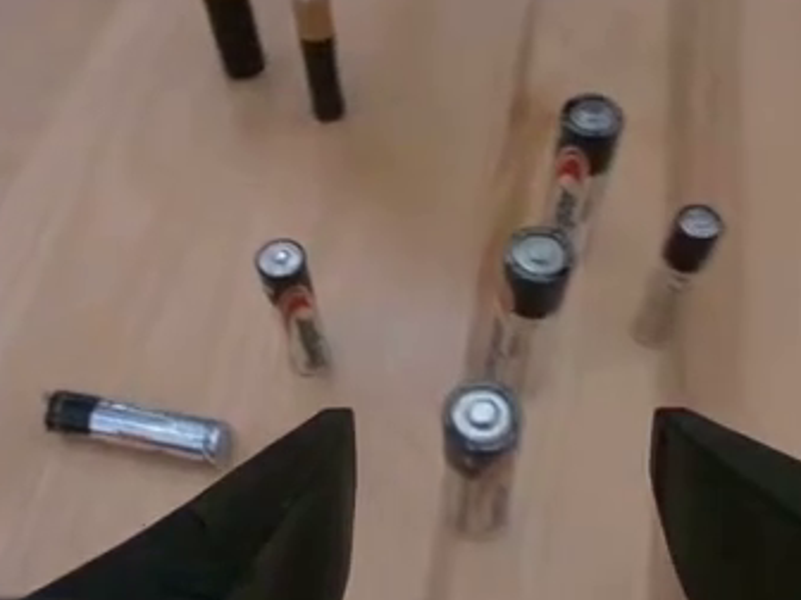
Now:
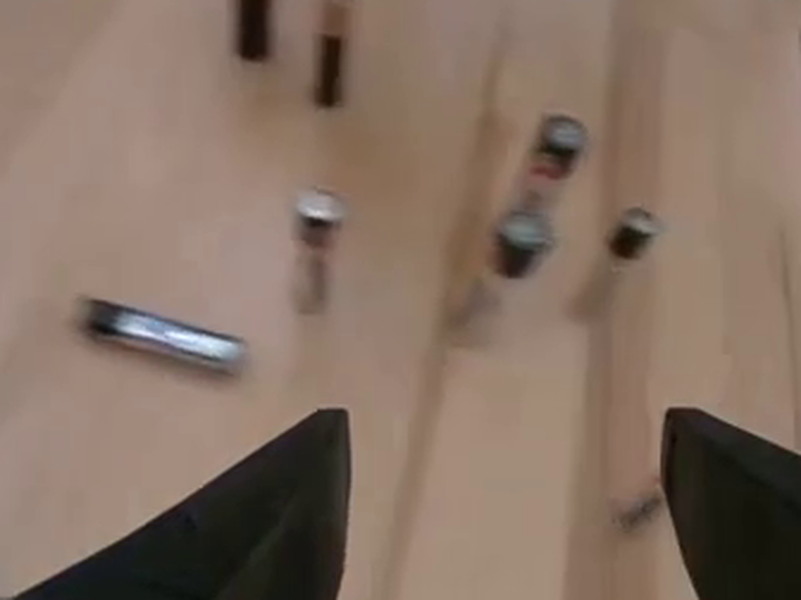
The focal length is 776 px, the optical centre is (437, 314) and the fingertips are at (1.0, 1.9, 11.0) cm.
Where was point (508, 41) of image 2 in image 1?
[542, 4]
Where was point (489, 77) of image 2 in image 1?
[522, 53]
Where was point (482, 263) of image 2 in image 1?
[497, 299]
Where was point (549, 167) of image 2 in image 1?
[578, 163]
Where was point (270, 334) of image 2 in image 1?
[262, 409]
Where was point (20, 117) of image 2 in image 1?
out of view
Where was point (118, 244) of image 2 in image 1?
[90, 321]
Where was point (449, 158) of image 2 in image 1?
[473, 160]
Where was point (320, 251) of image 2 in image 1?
[295, 309]
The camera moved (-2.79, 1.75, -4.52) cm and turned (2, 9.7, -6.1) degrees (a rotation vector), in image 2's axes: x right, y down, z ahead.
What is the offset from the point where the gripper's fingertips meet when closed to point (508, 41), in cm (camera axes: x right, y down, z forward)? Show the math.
Match in image 1: (542, 4)
Lens distortion: small
With the camera's turn undone = (542, 4) rotated by (-2, -9.7, 6.1) degrees = (440, 44)
Shift in x = 440 - 508 = -68 px
Pixels from centre = 440 - 437 = 3 px
Depth = (focal length * move right - pixels from centre * move ahead) / shift = (776 * (-2.79) - 3 * (-4.52)) / (-68) = (-2165.04 - (-13.56)) / (-68) = -2151.48 / (-68) = 31.6 cm
Right of the camera = (x - centre x) * depth / focal length = (508 - 437) * 31.6 / 776 = 2.9 cm
Down from the camera = (y - centre y) * depth / focal length = (41 - 314) * 31.6 / 776 = -11.1 cm
From the fingertips = (right, down, depth) - fingertips = (2.9, -11.1, 31.6) - (1.0, 1.9, 11.0) = (1.9, -13.0, 20.6) cm
Between the fingers? no
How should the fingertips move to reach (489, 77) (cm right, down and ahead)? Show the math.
Match in image 1: (522, 53)
Lens distortion: small
With the camera's turn undone = (522, 53) rotated by (-2, -9.7, 6.1) degrees = (416, 88)
Shift in x = 416 - 489 = -73 px
Pixels from centre = 416 - 437 = -21 px
Depth = (focal length * move right - pixels from centre * move ahead) / shift = (776 * (-2.79) - (-21) * (-4.52)) / (-73) = (-2165.04 - 94.92) / (-73) = -2259.96 / (-73) = 31.0 cm
Right of the camera = (x - centre x) * depth / focal length = (489 - 437) * 31.0 / 776 = 2.1 cm
Down from the camera = (y - centre y) * depth / focal length = (77 - 314) * 31.0 / 776 = -9.5 cm
From the fingertips = (right, down, depth) - fingertips = (2.1, -9.5, 31.0) - (1.0, 1.9, 11.0) = (1.1, -11.4, 20.0) cm
Between the fingers? no
